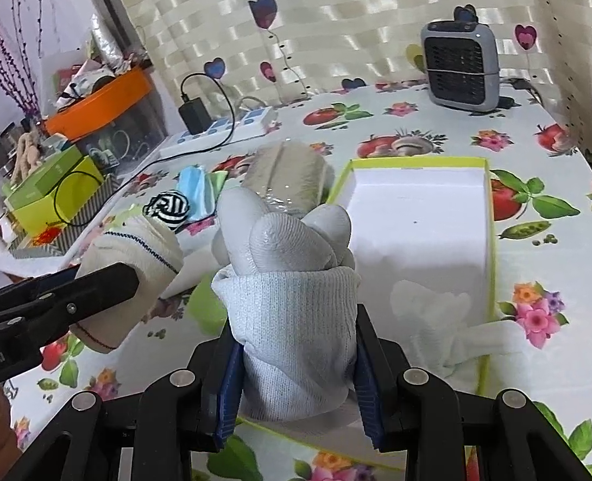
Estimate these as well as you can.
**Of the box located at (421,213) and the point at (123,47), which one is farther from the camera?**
the point at (123,47)

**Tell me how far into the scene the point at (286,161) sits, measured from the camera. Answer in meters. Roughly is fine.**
0.34 m

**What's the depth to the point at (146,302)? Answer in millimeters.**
165 mm

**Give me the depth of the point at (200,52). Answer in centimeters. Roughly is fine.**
60 cm

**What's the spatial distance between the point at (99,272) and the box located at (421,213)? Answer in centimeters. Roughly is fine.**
28 cm

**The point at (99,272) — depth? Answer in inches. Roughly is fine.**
6 in

